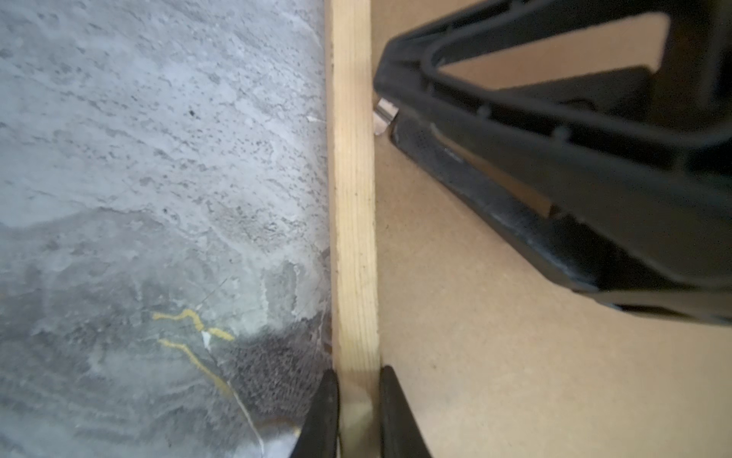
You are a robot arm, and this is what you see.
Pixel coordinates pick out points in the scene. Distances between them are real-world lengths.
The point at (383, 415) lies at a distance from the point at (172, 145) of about 11 centimetres.
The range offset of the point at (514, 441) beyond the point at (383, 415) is 4 centimetres.
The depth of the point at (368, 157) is 9 centimetres.
